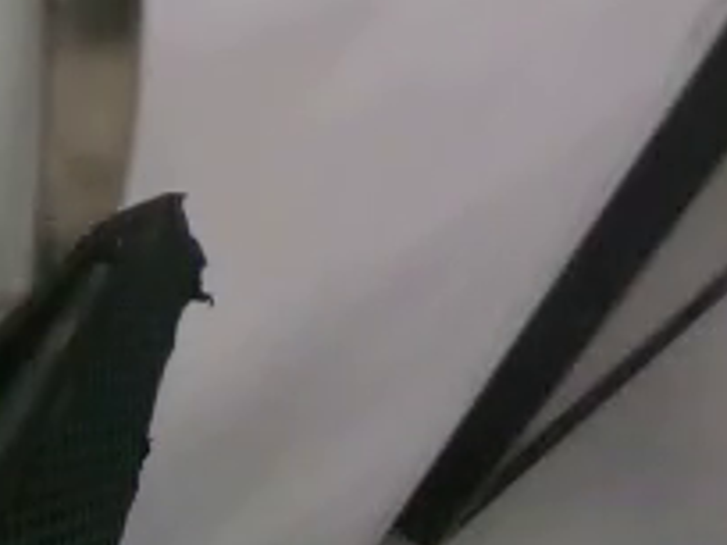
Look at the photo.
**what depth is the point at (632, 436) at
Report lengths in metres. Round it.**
0.99

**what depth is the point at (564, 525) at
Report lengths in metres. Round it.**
0.92

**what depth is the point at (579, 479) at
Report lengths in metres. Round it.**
0.95

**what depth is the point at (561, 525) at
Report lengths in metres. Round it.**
0.92

